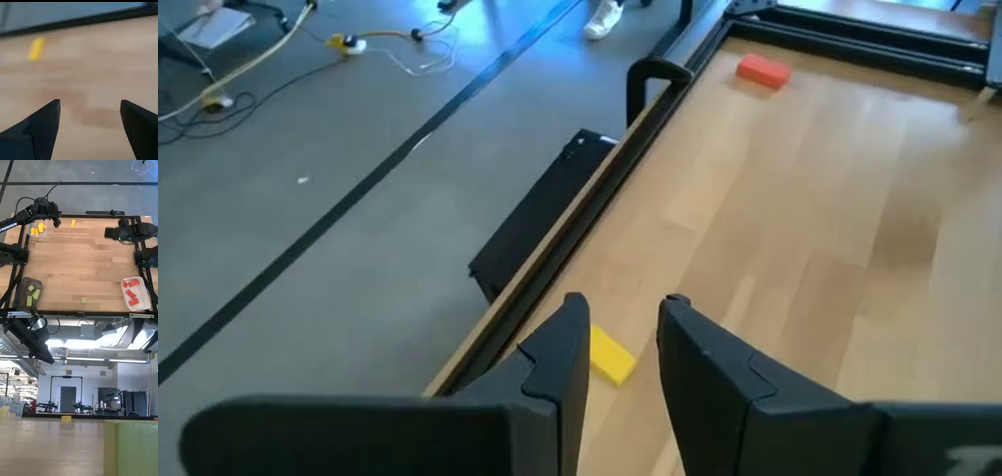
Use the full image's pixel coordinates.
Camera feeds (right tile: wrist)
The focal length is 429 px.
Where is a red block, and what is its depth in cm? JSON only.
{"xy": [765, 72], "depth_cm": 53.8}
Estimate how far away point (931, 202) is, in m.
0.419
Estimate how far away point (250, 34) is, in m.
2.351
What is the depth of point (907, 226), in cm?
40.4
